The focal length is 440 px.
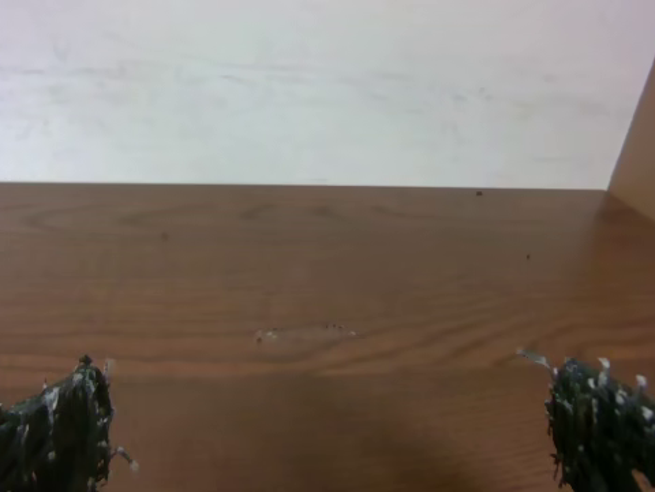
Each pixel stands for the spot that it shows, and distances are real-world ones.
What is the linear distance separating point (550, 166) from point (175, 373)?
59.1cm

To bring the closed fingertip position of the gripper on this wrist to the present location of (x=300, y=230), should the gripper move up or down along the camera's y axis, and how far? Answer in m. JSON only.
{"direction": "up", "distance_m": 0.052}

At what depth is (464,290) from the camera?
432mm

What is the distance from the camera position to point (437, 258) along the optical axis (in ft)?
1.570

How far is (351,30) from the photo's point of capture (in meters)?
0.526

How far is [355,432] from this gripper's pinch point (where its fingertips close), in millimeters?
210

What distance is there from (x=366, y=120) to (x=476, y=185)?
0.197 metres

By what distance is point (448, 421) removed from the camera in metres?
0.299

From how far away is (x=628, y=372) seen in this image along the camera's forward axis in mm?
353

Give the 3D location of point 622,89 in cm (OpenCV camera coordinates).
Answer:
(40.7, -21.6, 60.9)

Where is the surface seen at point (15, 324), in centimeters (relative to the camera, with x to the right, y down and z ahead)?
(-24.7, 6.2, 34.4)

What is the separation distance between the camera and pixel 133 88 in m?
0.525

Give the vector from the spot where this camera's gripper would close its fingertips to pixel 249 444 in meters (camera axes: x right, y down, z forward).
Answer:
(-0.047, 0.088, 0.178)

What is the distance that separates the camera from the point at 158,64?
0.516 meters

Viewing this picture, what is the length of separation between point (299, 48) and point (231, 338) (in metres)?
0.360

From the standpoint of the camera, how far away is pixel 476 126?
0.607m

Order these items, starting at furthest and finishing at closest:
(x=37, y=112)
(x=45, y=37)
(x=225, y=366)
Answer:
(x=37, y=112) → (x=45, y=37) → (x=225, y=366)

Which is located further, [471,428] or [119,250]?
[119,250]

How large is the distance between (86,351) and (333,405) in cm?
18.8

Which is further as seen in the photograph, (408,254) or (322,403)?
(408,254)

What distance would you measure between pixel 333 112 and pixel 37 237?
37.0 centimetres

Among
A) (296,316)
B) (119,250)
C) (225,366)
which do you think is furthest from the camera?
(119,250)

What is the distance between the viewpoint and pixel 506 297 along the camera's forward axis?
42.8cm

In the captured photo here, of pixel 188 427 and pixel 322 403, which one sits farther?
pixel 322 403

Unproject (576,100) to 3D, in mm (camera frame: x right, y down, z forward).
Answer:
(343, -200, 608)

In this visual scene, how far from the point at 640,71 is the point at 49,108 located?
767 millimetres

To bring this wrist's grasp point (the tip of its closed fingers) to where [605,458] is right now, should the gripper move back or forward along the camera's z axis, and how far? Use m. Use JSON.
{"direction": "back", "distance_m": 0.021}
